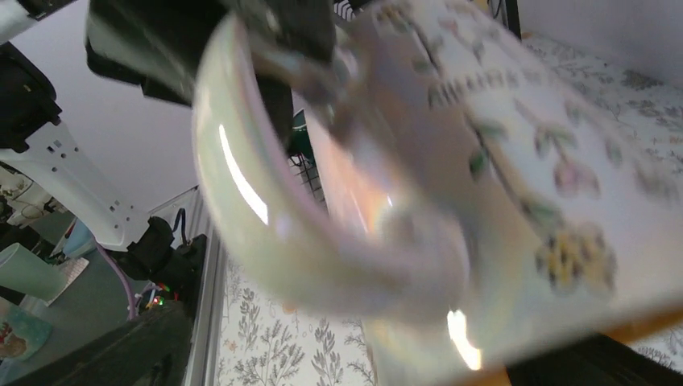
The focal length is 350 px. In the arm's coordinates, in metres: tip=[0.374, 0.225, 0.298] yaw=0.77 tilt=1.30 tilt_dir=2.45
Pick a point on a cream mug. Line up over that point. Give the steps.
Cream mug: pixel (442, 110)
Spot straight below the gripper: (349, 318)
Offset right in the picture ≈ 0.039 m
Offset up in the picture ≈ 0.023 m
Picture right, in the arm's axes = (cos(yaw), sin(yaw)) = (cos(0.77), sin(0.77)) = (0.718, 0.696)
Picture up, in the arm's axes = (-sin(yaw), cos(yaw)) = (-0.696, 0.718)
Move = offset right × picture right + offset up × picture up = 0.039 × (0.718, 0.696) + 0.023 × (-0.696, 0.718) = (0.012, 0.044) m
Target = tip + move = (0.374, 0.225) + (0.012, 0.044) = (0.386, 0.269) m
Distance to move = √(0.012² + 0.044²) = 0.046 m
Lined up already (within 0.02 m)? 0.046 ≥ 0.02, so no
